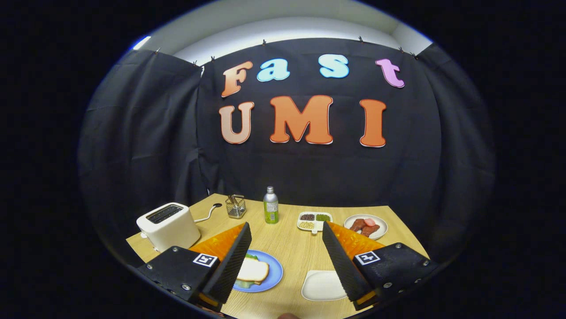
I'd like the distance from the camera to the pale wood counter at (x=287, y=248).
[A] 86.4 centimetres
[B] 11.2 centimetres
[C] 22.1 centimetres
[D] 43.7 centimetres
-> [D]
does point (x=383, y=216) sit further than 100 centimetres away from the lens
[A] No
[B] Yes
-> [A]
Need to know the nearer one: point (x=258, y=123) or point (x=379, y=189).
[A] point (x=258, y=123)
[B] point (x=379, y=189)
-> [B]
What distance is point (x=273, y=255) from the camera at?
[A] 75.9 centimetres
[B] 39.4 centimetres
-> [B]
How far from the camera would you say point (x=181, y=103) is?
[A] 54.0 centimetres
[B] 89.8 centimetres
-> [B]
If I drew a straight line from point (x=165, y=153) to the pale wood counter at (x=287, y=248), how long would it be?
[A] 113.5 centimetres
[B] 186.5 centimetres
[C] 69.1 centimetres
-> [A]
